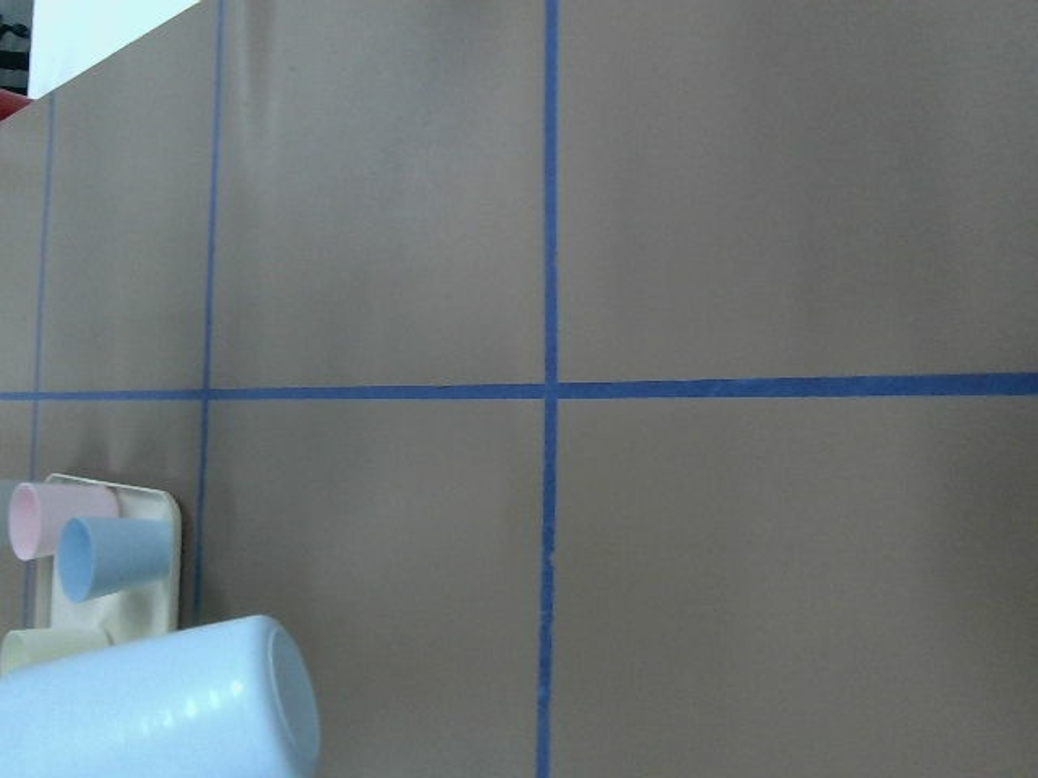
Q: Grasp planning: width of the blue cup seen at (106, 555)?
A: Just about 6.5 cm.
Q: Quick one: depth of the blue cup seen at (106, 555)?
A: 66.0 cm from the camera.
